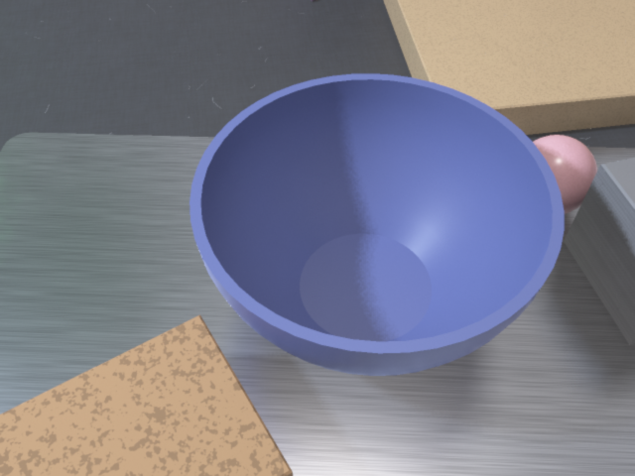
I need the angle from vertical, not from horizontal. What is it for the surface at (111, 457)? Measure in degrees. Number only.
90
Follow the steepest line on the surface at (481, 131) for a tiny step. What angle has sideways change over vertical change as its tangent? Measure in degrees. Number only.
8
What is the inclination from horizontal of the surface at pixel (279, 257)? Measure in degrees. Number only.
47
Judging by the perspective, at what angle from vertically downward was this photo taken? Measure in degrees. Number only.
38
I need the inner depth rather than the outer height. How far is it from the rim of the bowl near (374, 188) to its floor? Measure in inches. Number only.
2.4
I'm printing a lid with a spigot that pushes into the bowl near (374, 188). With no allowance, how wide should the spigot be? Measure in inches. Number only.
4.8
